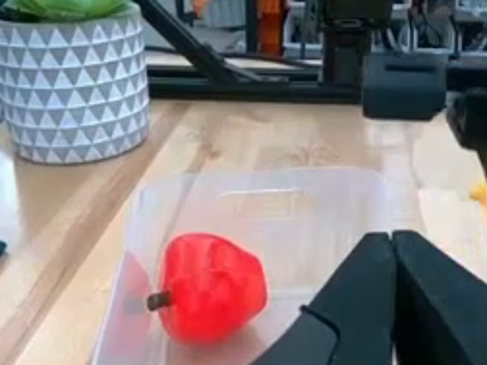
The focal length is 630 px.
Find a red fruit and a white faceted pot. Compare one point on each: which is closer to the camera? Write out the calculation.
Red fruit: pixel (211, 298), depth ≈ 32.8 cm
White faceted pot: pixel (68, 66), depth ≈ 53.0 cm
Compare the depths: 32.8 < 53.0
Closer: red fruit
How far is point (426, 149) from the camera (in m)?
0.621
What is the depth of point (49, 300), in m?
0.385
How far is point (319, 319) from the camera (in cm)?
7.1
